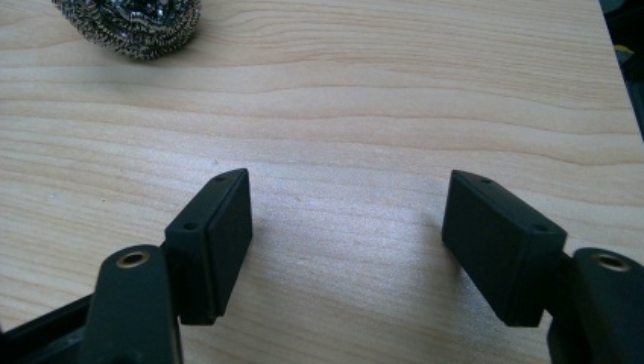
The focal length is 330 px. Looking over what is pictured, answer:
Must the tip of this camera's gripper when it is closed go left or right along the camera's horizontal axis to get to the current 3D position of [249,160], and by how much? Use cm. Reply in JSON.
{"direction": "left", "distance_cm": 3.5}

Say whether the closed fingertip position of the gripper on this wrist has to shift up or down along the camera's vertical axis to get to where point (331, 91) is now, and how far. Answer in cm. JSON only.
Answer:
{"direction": "up", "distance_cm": 4.4}

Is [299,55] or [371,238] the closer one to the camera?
[371,238]

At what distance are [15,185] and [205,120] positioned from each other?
0.226 feet

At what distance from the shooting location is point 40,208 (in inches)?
4.41

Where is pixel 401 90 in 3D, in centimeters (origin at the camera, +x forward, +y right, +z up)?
(13.8, 3.4, 3.8)

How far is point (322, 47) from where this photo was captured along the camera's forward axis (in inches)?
5.90

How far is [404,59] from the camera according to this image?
14.7 cm

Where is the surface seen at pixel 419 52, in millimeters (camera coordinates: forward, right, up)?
(149, 45, 59)

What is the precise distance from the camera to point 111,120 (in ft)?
0.424

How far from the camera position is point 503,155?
124mm

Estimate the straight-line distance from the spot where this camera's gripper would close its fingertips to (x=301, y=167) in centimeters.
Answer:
2.2

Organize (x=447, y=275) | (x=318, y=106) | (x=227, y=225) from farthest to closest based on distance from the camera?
(x=318, y=106)
(x=447, y=275)
(x=227, y=225)

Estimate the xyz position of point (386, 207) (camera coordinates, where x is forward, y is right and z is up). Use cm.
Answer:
(11.4, 2.2, -0.9)

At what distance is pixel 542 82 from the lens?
141mm

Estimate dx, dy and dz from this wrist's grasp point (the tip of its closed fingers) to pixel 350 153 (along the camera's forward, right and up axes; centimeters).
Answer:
(1.1, 0.2, 1.7)

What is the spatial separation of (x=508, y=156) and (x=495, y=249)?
66 millimetres

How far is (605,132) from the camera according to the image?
0.424ft

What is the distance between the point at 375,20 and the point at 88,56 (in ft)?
0.435

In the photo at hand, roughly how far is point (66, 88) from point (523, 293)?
6.87 inches

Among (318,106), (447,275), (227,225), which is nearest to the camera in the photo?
(227,225)

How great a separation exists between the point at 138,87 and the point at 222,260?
10.3 centimetres

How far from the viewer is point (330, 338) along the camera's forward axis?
3.70 inches

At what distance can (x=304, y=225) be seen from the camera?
110 millimetres

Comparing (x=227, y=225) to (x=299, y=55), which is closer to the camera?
(x=227, y=225)

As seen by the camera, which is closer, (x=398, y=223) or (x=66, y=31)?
(x=398, y=223)

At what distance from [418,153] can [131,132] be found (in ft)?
0.361
